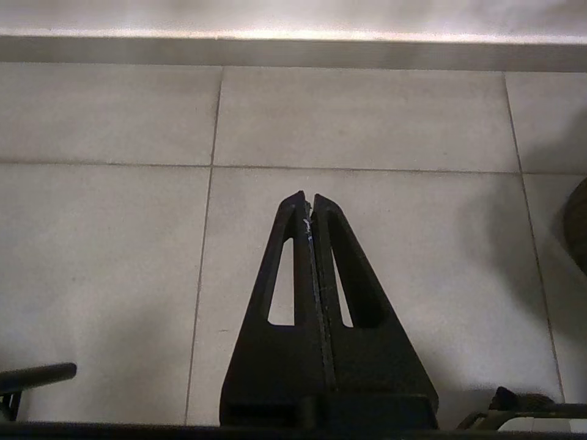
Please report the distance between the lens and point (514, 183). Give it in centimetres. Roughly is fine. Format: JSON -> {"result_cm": 76}
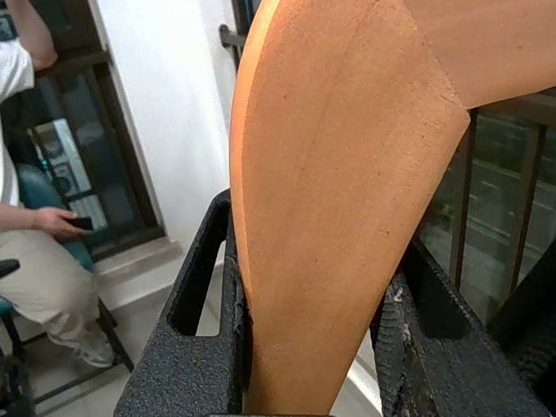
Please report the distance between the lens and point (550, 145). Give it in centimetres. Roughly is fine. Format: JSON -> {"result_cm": 68}
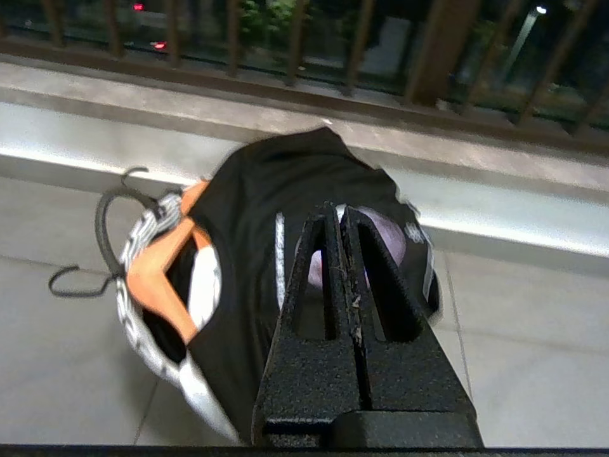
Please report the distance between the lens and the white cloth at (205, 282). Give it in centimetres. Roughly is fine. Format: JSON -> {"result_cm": 51}
